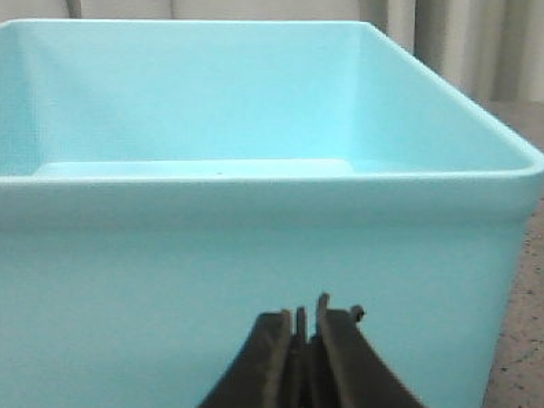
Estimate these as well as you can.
Prompt: How far does the point at [184, 83] lie from the point of view of this shot?
[A] 46.3 centimeters
[B] 21.1 centimeters
[C] 101.7 centimeters
Response: A

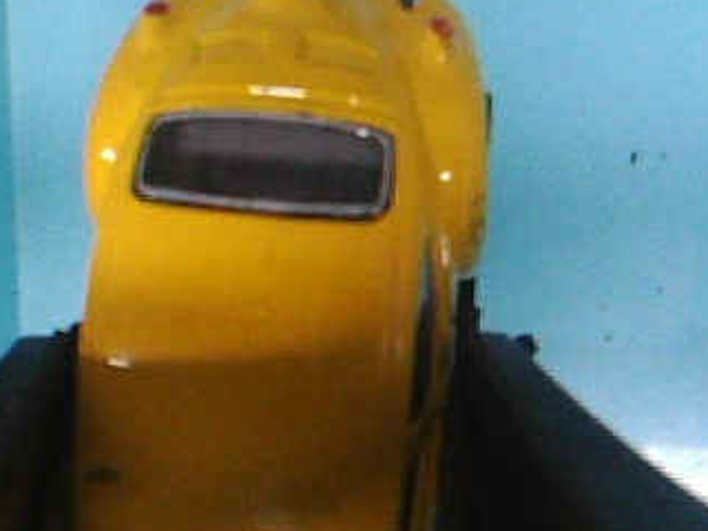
Prompt: How far does the point at [184, 496] lie from the point of view of this shot?
[A] 22.5 centimeters
[B] 10.5 centimeters
Response: B

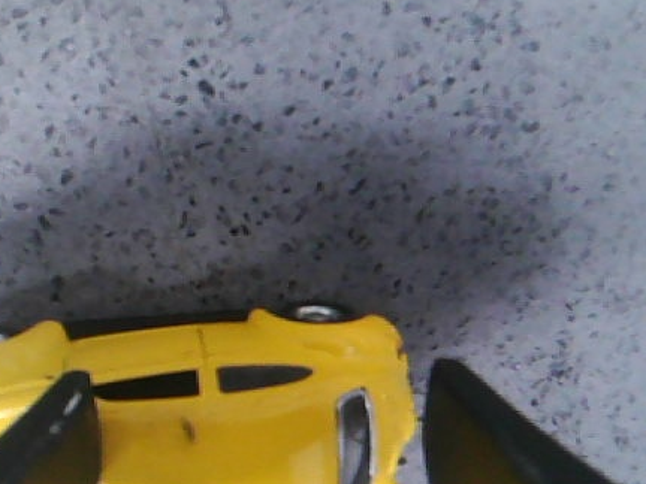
Prompt: How far does the point at [296, 42] lie from the point of view of this shot?
[A] 23.2 centimeters
[B] 15.8 centimeters
Response: B

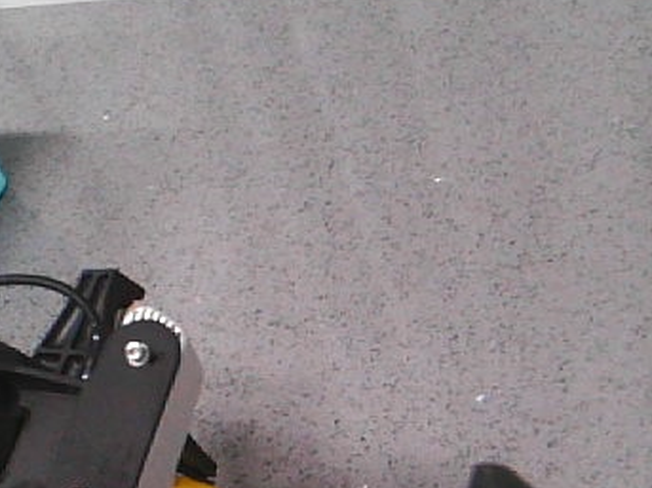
Prompt: How far does the point at [141, 335] lie from the point of view of this shot?
[A] 27.1 centimeters
[B] 15.9 centimeters
[C] 46.5 centimeters
[D] 9.3 centimeters
Response: A

